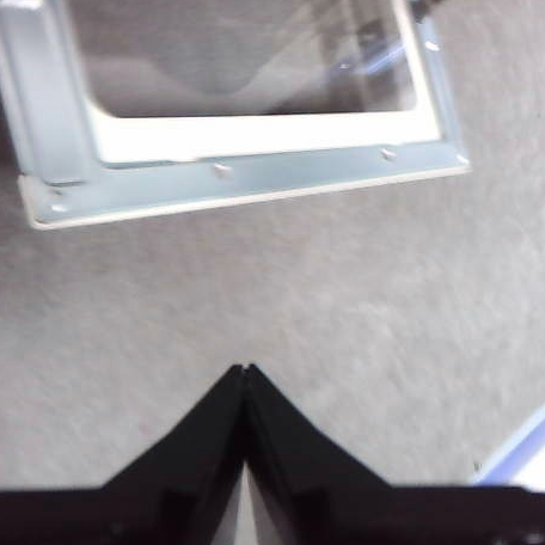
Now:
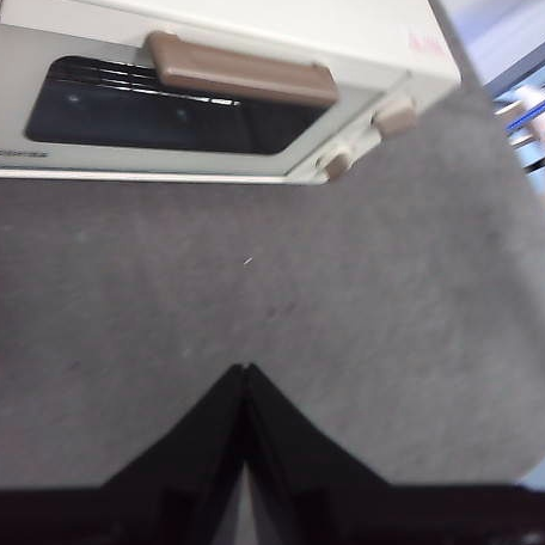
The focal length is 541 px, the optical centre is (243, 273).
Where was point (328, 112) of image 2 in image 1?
out of view
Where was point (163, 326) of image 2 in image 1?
hidden
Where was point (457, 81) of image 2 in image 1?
out of view
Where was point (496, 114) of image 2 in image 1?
out of view
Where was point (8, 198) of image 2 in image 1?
out of view
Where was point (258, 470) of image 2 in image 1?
on the gripper
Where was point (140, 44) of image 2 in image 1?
out of view
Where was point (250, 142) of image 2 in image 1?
out of view
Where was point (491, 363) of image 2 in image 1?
out of view
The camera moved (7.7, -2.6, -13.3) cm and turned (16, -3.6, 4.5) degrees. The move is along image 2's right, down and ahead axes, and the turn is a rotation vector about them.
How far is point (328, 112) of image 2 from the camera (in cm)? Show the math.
In image 1: out of view, so can't triangulate
Depth ≈ 43.5 cm
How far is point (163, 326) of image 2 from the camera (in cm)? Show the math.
In image 1: hidden, so can't triangulate
Depth ≈ 44.7 cm
